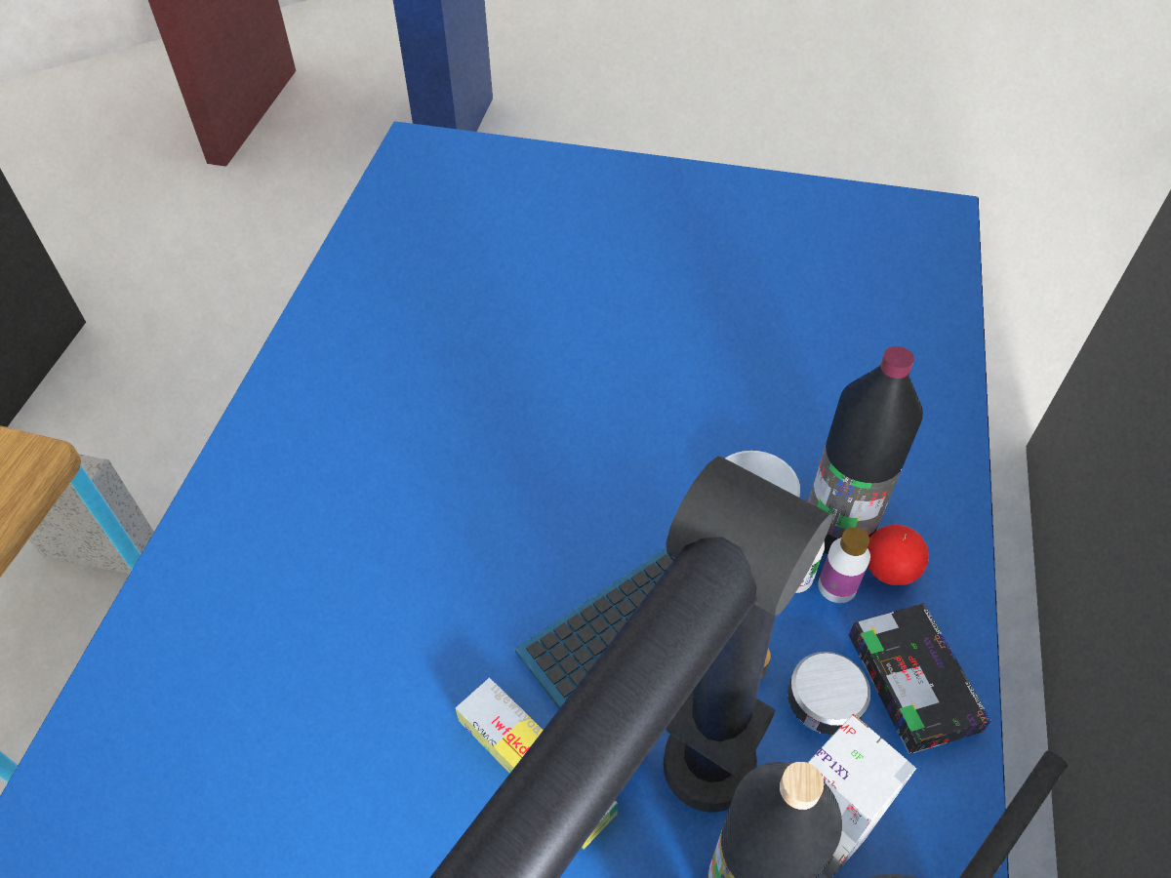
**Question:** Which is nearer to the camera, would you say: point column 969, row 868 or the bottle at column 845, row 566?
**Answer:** point column 969, row 868

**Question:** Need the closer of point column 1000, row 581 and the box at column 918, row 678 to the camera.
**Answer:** box at column 918, row 678

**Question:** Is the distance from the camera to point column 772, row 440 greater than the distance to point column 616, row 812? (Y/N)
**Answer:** Y

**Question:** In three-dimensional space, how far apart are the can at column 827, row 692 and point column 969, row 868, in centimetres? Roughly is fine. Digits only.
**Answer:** 22

